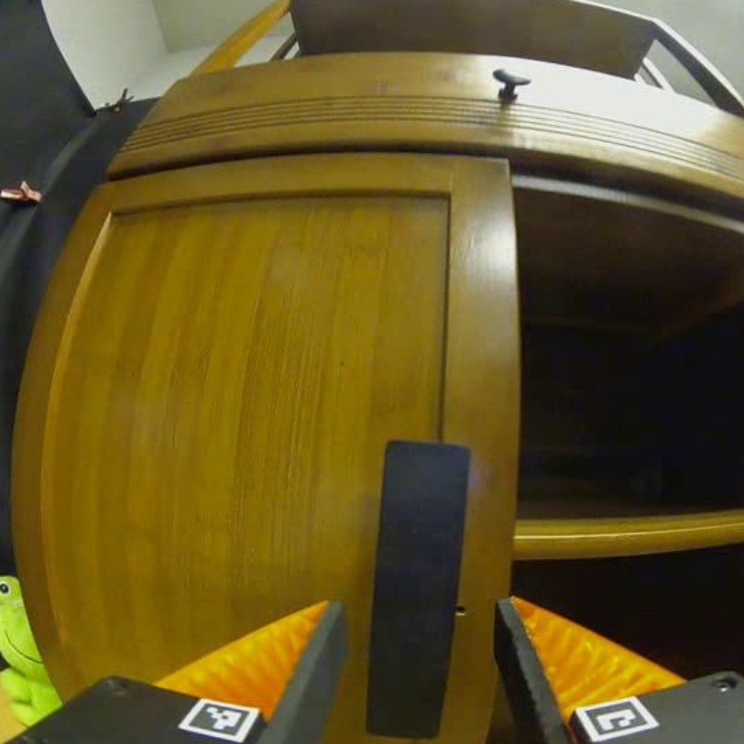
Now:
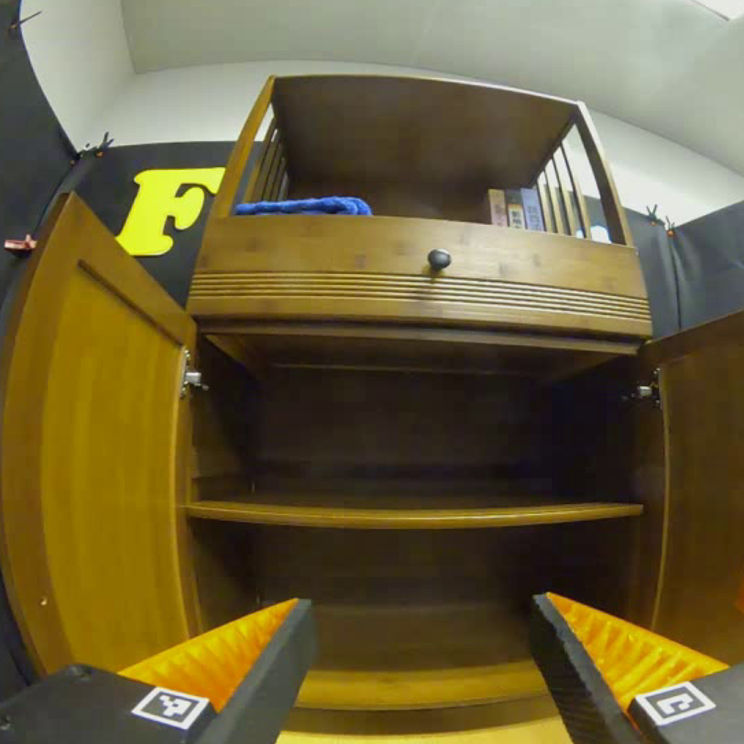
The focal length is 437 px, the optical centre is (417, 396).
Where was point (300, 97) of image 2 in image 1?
[323, 3]
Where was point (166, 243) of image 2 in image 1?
hidden
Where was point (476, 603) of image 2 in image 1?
hidden
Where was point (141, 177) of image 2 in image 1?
hidden
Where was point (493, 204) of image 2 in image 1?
hidden
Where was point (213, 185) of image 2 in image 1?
hidden
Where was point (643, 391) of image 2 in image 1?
out of view
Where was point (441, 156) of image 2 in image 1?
hidden
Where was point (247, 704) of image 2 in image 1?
on the gripper
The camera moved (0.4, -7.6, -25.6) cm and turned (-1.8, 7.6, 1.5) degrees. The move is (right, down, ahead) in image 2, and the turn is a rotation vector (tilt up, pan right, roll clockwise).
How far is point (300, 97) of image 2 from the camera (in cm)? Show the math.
In image 1: (323, 3)
Lens distortion: too large to triangulate
Estimated depth ~ 64.3 cm
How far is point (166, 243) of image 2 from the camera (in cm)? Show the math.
In image 1: hidden, so can't triangulate
Estimated depth ~ 85.9 cm
